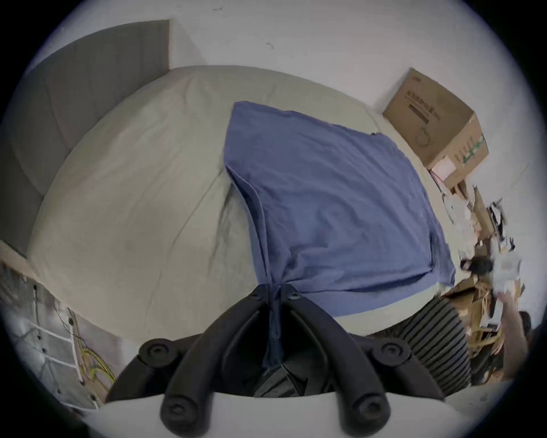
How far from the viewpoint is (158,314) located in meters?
0.124

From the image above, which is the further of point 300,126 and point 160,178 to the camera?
point 300,126

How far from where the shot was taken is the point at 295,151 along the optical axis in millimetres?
291

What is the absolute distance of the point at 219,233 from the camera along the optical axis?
185 mm

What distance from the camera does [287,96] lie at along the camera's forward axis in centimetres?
45.7

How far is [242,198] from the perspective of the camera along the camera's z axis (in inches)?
8.27

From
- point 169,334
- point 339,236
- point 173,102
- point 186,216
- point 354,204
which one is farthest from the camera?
point 173,102

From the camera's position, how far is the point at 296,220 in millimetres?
225

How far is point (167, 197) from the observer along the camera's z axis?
0.623ft

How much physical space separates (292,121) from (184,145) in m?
0.252

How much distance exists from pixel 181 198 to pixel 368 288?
0.307 m

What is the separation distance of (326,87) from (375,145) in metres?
0.666

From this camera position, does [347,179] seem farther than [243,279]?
Yes

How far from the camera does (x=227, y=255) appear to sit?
17.5 centimetres

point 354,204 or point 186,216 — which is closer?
point 186,216

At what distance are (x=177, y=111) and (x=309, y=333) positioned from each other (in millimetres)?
471

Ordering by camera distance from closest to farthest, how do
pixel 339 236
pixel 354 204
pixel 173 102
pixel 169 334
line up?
1. pixel 169 334
2. pixel 339 236
3. pixel 354 204
4. pixel 173 102

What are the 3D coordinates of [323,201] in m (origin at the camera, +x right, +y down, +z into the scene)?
(0.080, -0.029, 0.251)

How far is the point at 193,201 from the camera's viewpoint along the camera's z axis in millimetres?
197

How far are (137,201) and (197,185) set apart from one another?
94 millimetres

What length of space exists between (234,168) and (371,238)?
0.840 feet

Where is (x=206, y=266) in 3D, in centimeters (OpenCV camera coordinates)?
(-7.4, 5.1, 16.4)

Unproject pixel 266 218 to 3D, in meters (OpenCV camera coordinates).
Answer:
(-0.010, -0.002, 0.205)
